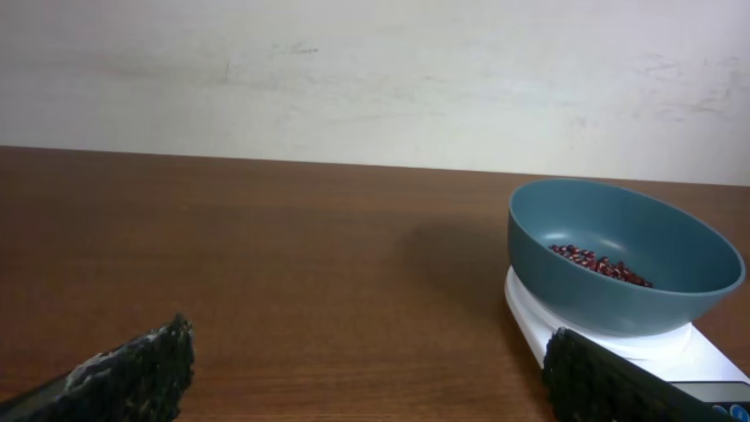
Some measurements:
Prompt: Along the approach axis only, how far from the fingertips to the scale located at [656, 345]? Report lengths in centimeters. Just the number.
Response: 14.4

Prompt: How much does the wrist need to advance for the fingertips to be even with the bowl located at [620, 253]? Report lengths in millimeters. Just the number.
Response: 245

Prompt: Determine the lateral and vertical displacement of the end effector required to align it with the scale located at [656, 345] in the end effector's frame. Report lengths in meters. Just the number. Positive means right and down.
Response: (0.216, 0.146)

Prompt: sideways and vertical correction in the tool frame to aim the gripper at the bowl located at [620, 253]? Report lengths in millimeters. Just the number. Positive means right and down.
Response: (240, 128)

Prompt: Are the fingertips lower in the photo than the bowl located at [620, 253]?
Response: yes

